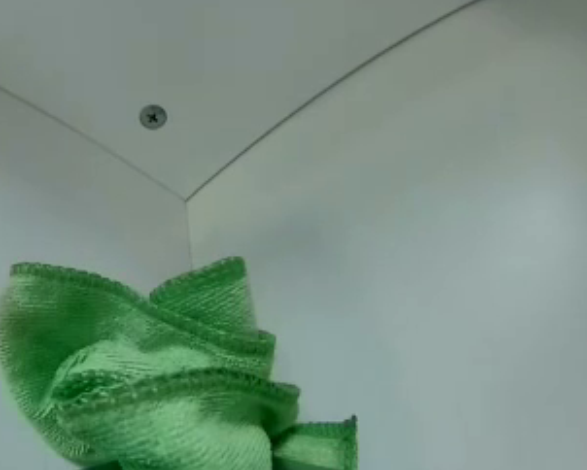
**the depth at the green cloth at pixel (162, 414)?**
Somewhere near 0.049 meters.

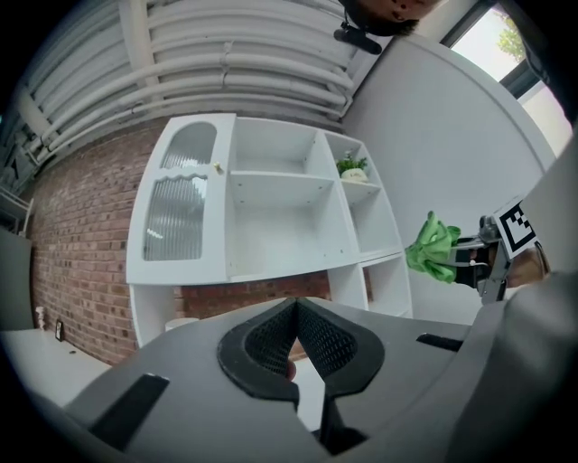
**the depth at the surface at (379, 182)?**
Somewhere near 0.612 meters.

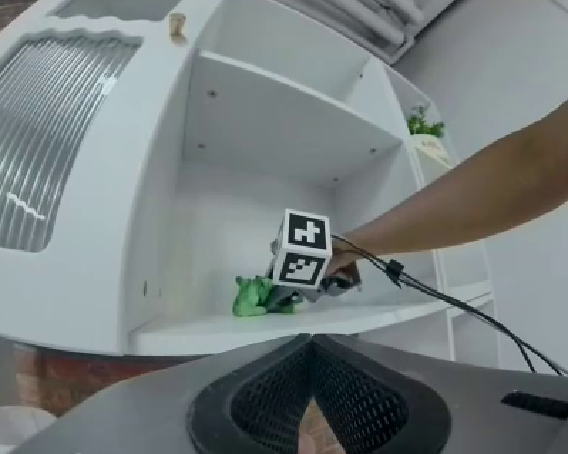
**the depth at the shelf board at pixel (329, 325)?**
Somewhere near 0.191 meters.

